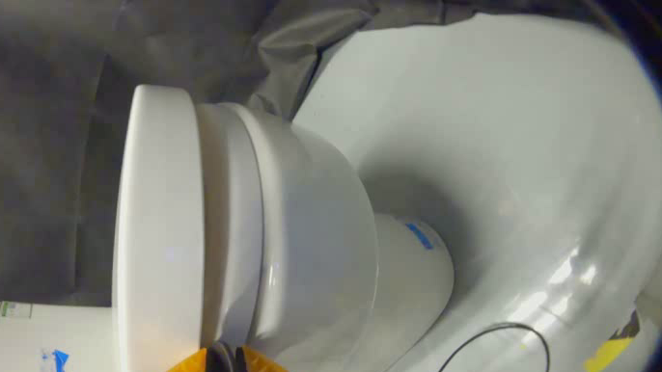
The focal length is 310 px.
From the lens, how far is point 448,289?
44.7 cm

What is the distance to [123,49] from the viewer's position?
660mm

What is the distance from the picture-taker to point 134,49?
26.75 inches

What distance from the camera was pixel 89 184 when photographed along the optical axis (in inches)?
28.57

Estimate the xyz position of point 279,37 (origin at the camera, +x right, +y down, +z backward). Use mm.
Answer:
(-110, -512, -820)

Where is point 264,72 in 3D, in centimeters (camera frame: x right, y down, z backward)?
(-18.4, -42.6, -93.5)

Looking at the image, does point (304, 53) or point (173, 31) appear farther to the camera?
point (304, 53)

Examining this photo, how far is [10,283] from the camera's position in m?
0.58

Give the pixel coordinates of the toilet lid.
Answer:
(160, 233)

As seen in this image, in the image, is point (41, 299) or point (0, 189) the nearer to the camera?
point (0, 189)

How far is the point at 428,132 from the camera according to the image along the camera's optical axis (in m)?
0.58

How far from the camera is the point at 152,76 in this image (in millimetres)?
762

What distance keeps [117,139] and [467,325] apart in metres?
0.99

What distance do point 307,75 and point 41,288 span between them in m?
1.25

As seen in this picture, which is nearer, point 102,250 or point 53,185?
point 53,185

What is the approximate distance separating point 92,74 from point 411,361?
1.09m

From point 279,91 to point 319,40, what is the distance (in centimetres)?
24.4

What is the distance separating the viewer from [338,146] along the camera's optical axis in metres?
0.80
